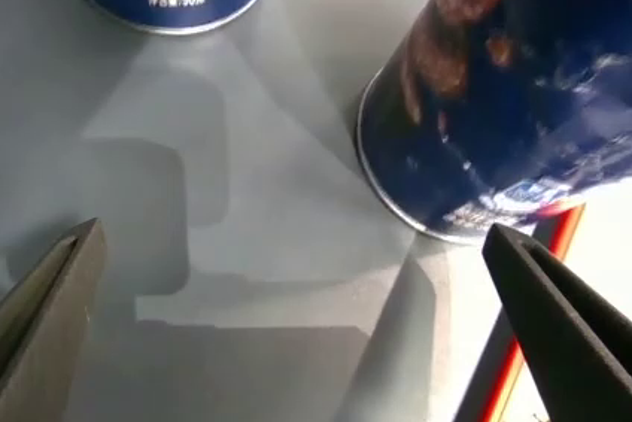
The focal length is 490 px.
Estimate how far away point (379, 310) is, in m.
0.142
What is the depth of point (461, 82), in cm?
10.4
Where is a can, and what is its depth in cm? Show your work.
Location: (164, 8)
Edges: (103, 9), (246, 9)
Size in pixels = 246 - 103 = 143 px
Actual size ≈ 4.6 cm
Depth = focal length * actual size / size in pixels = 490 * 4.6 / 143 = 15.8 cm
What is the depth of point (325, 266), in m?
0.144
